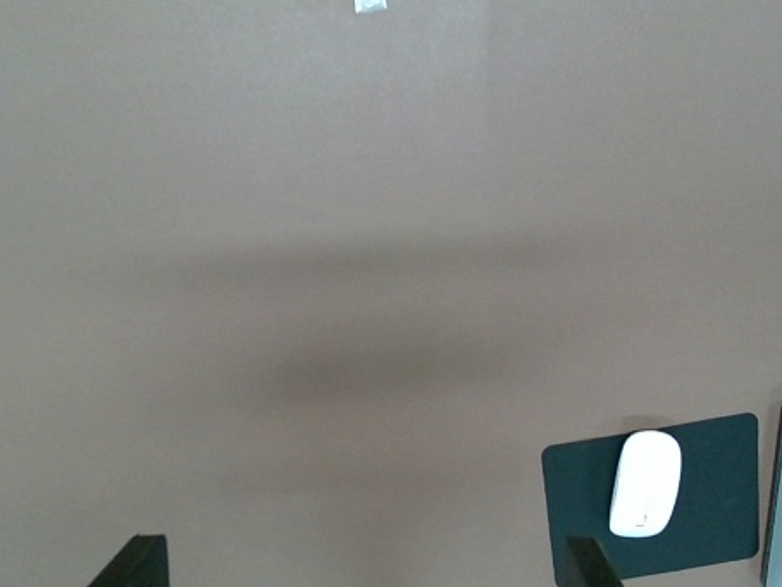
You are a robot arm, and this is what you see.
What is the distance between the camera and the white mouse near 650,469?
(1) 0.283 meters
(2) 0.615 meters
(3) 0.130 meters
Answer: (2) 0.615 meters
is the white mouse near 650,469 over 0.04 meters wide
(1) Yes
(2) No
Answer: (1) Yes
